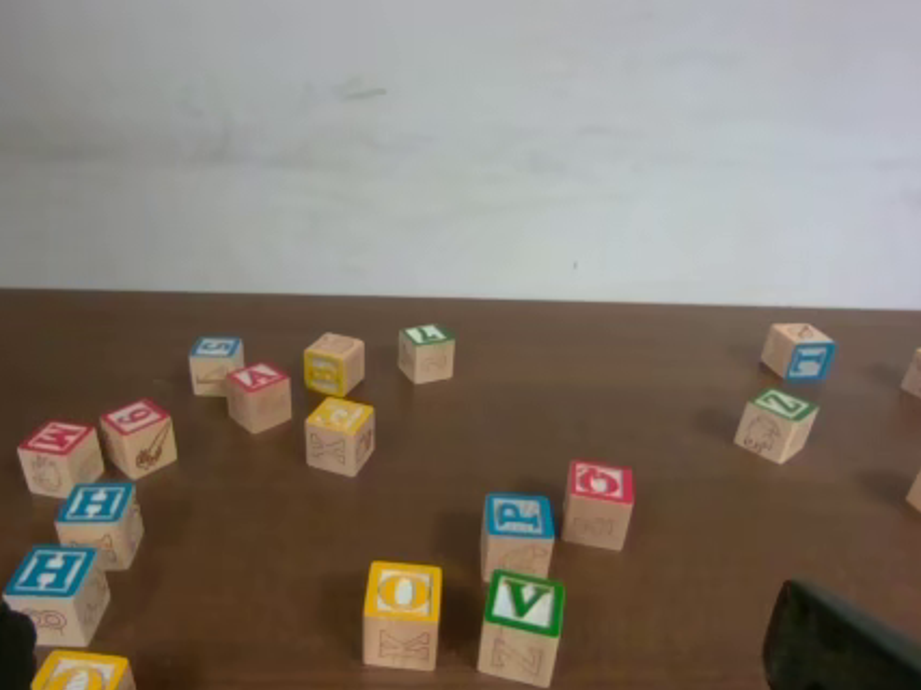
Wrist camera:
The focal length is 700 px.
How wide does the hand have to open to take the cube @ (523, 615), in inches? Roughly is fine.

~1 in

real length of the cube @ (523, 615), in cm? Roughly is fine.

~4 cm

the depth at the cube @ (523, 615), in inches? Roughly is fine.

~11 in

